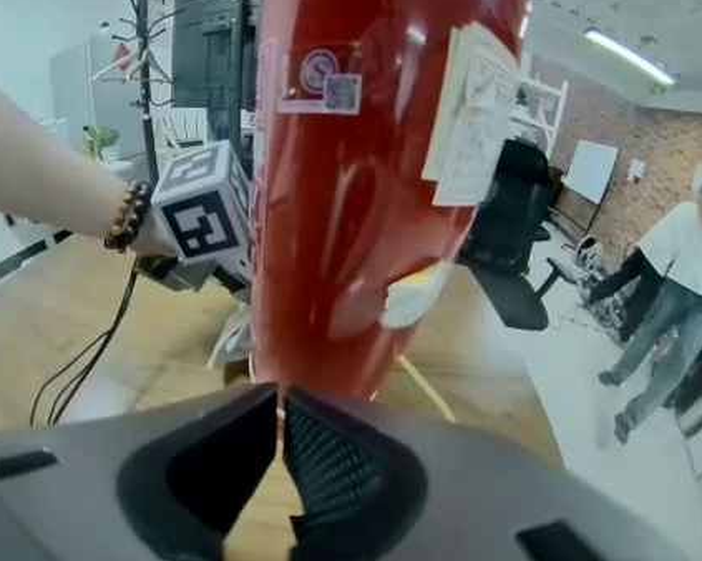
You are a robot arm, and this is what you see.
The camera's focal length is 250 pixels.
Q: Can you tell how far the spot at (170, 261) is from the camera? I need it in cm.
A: 21.1 centimetres
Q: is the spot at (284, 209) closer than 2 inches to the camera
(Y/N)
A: N
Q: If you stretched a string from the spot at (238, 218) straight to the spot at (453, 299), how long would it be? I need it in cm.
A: 46.2 centimetres
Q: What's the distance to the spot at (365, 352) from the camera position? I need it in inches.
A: 5.5 inches
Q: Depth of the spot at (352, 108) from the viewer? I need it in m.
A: 0.071 metres
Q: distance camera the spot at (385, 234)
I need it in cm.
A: 9.6 centimetres
